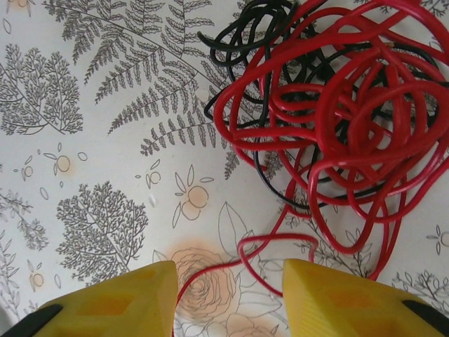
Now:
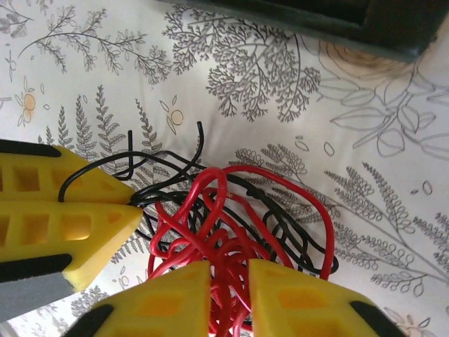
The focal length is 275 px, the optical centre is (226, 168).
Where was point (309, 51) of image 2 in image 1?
out of view
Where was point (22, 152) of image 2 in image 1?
moved
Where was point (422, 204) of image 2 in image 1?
out of view
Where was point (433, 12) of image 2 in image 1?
out of view
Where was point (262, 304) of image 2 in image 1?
on the gripper
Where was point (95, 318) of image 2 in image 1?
on the gripper
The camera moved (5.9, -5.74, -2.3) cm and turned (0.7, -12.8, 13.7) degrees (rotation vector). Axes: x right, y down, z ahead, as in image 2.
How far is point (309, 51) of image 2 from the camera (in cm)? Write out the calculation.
In image 1: out of view, so can't triangulate
Depth: about 10.4 cm
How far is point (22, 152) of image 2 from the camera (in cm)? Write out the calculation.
In image 1: it moved, so can't triangulate
Depth: about 10.0 cm
